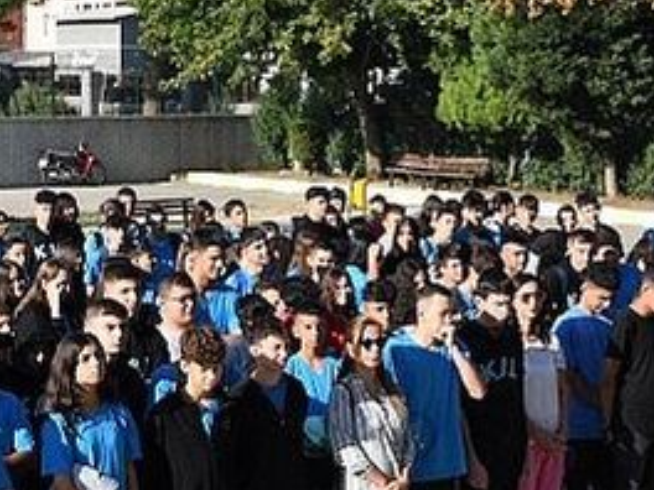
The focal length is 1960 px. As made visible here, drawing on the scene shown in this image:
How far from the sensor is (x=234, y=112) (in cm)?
4902

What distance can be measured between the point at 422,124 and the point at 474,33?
5.41 m

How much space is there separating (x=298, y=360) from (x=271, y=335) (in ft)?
2.01

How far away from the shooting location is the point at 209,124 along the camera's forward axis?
4730 cm

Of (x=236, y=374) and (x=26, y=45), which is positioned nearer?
(x=236, y=374)

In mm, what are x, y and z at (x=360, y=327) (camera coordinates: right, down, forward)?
(146, 361, 8542)

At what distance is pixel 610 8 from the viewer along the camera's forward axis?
33.1m

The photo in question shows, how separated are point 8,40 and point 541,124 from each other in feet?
148

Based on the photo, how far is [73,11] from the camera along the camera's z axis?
6782cm

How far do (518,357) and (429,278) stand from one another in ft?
6.63

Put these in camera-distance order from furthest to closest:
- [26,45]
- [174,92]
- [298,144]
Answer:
1. [26,45]
2. [174,92]
3. [298,144]

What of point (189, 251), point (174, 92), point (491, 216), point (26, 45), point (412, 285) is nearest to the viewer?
point (412, 285)

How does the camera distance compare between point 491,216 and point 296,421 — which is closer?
point 296,421

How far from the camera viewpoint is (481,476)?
8.98 metres

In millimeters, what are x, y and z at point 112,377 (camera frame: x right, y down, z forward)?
(-860, 533, 7964)

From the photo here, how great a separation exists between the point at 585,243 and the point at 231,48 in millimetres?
26609

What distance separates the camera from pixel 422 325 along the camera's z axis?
8.80 meters

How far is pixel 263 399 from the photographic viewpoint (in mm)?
8053

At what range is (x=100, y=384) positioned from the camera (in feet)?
25.3

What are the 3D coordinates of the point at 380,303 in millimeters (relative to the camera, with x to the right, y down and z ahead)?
(253, 277, 9325)

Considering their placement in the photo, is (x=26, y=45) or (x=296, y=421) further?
(x=26, y=45)

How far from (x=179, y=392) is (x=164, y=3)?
1291 inches

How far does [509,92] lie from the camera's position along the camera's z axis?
35737mm
